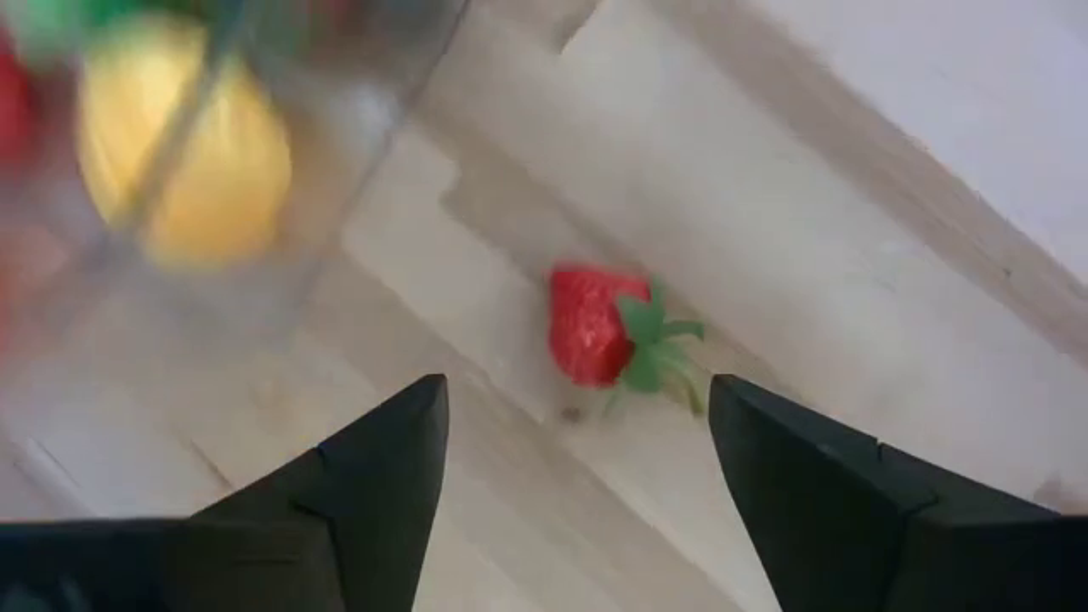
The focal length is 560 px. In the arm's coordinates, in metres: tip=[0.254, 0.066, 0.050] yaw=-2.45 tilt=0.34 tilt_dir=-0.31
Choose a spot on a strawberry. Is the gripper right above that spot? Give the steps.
Strawberry: at (595, 323)
Going straight down, the gripper lands at: (609, 367)
Error right in the image ≈ -0.003 m
Error up in the image ≈ 0.012 m
Image right, in the arm's axes = (cos(yaw), sin(yaw)) = (cos(-2.45), sin(-2.45)) = (-0.770, -0.638)
Image up, in the arm's axes = (-sin(yaw), cos(yaw)) = (0.638, -0.770)
Move = error right × image right + error up × image up = -0.003 × (-0.770, -0.638) + 0.012 × (0.638, -0.770) = (0.010, -0.007) m
Target = tip + move = (0.254, 0.066) + (0.010, -0.007) = (0.264, 0.059) m
Distance to move = √(0.010² + (-0.007)²) = 0.012 m
Lined up (within 0.02 m)? 0.012 < 0.02, so yes
